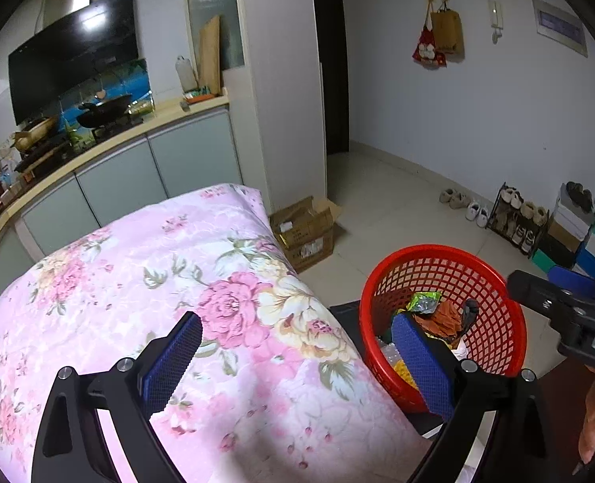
**Question:** depth from camera for pixel column 462, row 283
Use meters. A rough figure will do.
**Answer:** Measured from the camera, pixel column 462, row 283 is 0.28m away.

**Question:** Distance of pixel column 365, row 92 relative to pixel column 219, row 377? Use meters. A rough figure will do.
**Answer:** Pixel column 365, row 92 lies at a distance from pixel column 219, row 377 of about 2.28m.

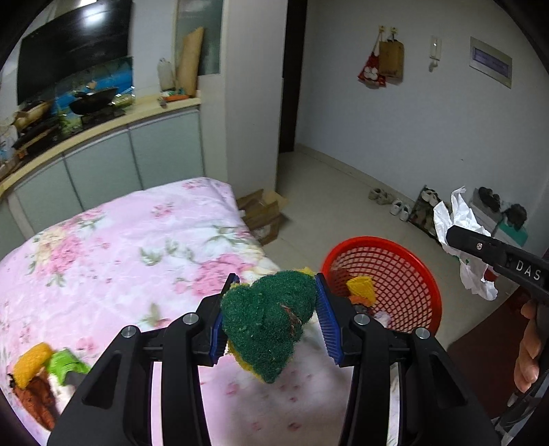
**Question:** depth from camera for pixel column 124, row 79
Use meters. A rough figure will do.
**Answer:** Measured from the camera, pixel column 124, row 79 is 0.87m away.

**Question:** Distance of pixel column 124, row 79 relative to pixel column 280, row 164? Use meters. A rough figure will do.
**Answer:** Pixel column 124, row 79 lies at a distance from pixel column 280, row 164 of about 1.63m.

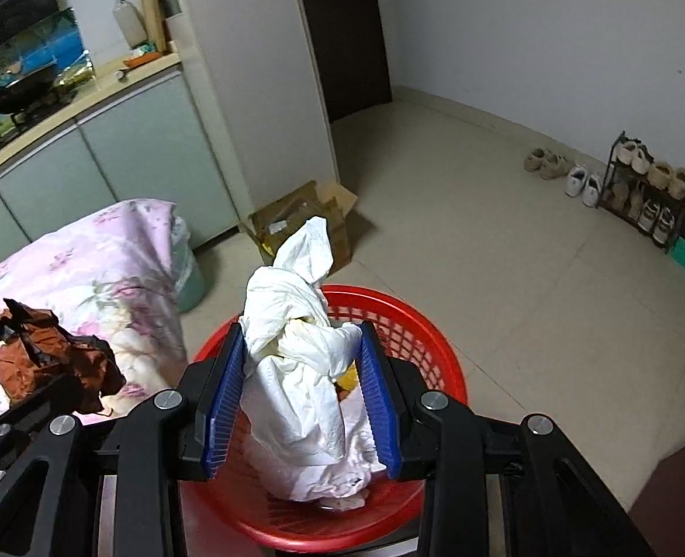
**Question:** depth from camera for pixel column 211, row 459
Use meters. A rough figure will do.
**Answer:** Measured from the camera, pixel column 211, row 459 is 0.07m away.

**Question:** Distance of pixel column 182, row 349 relative to pixel column 107, row 519? Use meters. A rough figure will do.
**Answer:** Pixel column 182, row 349 lies at a distance from pixel column 107, row 519 of about 0.21m.

